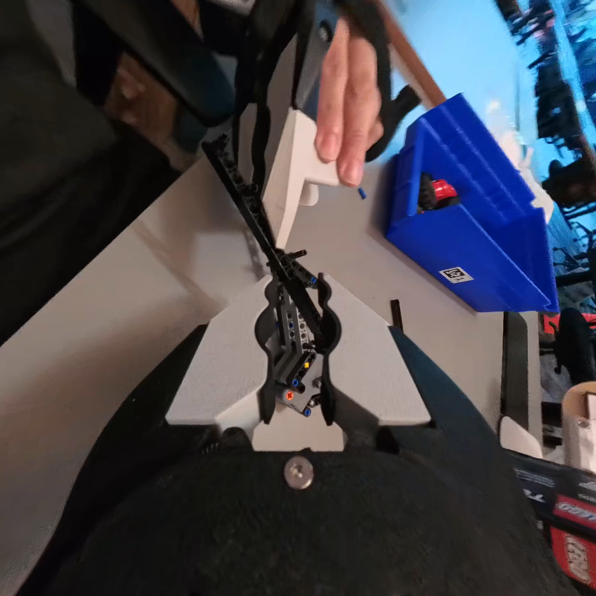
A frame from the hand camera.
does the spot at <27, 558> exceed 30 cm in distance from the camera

no

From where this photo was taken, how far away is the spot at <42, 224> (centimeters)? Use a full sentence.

The spot at <42, 224> lies at roughly 18.6 cm from the camera.

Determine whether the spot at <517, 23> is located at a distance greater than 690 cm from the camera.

no

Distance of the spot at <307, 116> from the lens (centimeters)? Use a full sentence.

The spot at <307, 116> lies at roughly 12.2 cm from the camera.

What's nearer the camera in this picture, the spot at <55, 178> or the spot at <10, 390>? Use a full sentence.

Between the spot at <10, 390> and the spot at <55, 178>, the nearer to the camera turns out to be the spot at <10, 390>.

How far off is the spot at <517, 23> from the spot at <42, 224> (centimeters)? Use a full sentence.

The real-world distance between the spot at <42, 224> and the spot at <517, 23> is approximately 577.1 cm.

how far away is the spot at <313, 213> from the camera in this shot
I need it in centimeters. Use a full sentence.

The camera sees the spot at <313, 213> at a depth of 28.8 cm.

